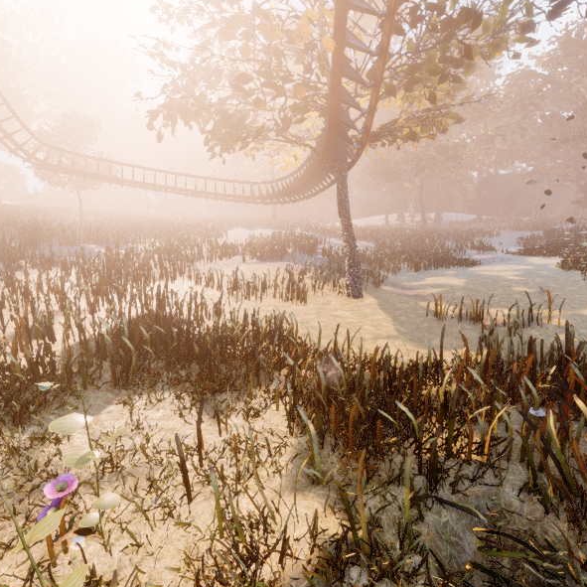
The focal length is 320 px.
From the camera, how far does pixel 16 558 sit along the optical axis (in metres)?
4.05

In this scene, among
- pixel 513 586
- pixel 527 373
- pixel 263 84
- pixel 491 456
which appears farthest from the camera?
pixel 263 84

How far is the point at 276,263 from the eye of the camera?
21616 mm

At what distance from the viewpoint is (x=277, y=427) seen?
650 centimetres

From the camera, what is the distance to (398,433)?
6.07m

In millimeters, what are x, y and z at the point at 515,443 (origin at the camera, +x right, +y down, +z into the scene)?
(3903, 2635, 5623)

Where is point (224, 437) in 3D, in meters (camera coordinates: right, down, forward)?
(-1.36, 2.85, 6.26)

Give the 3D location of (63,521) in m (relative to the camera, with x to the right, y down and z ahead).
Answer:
(-2.92, 2.89, 3.98)

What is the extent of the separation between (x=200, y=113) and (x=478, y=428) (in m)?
12.9

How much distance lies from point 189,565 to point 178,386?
13.1 feet

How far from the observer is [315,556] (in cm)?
350

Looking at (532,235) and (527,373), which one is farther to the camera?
(532,235)

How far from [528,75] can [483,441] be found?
78.1 meters

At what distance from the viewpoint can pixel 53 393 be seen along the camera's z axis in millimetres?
7043

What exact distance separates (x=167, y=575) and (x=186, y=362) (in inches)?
206

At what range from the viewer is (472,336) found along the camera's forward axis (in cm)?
1087

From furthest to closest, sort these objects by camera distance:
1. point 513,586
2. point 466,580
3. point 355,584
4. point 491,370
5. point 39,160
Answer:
point 39,160, point 491,370, point 466,580, point 513,586, point 355,584

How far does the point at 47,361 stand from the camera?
802 cm

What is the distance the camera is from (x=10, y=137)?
22410mm

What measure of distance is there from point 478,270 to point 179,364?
20763 millimetres

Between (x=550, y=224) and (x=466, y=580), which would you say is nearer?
(x=466, y=580)

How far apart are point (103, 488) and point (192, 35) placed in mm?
17629

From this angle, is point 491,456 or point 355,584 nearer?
point 355,584
